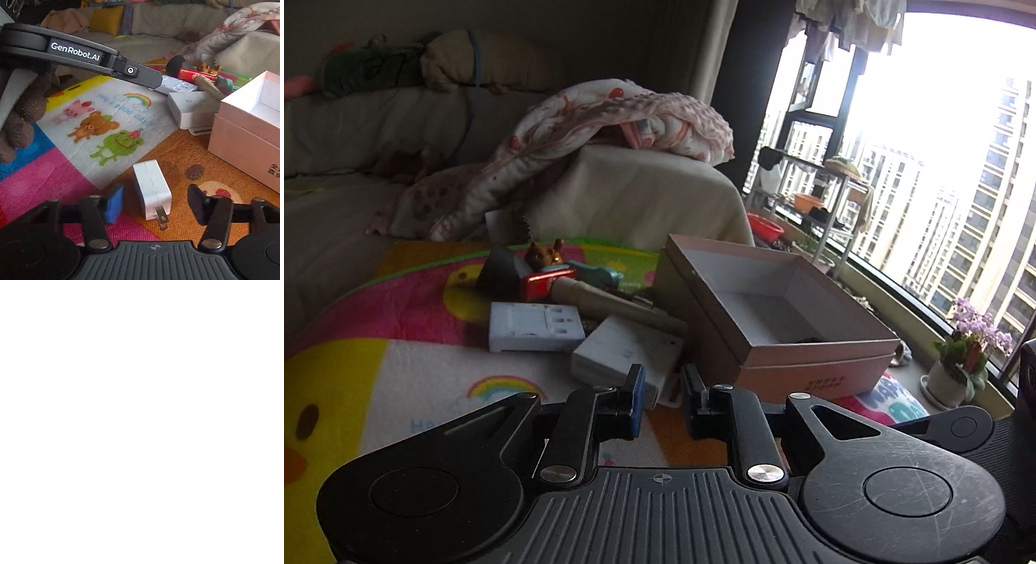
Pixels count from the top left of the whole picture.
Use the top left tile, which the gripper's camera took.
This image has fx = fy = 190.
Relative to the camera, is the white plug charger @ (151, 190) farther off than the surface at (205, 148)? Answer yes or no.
No.
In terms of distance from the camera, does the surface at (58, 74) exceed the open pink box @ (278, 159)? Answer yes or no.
Yes.
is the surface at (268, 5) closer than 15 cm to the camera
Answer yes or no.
No.
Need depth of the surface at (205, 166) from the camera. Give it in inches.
Somewhere near 7.8 in.
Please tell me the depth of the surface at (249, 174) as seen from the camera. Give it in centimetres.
Somewhere near 17.8 cm.
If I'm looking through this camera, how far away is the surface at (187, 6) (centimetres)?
Estimated at 97.3 cm.
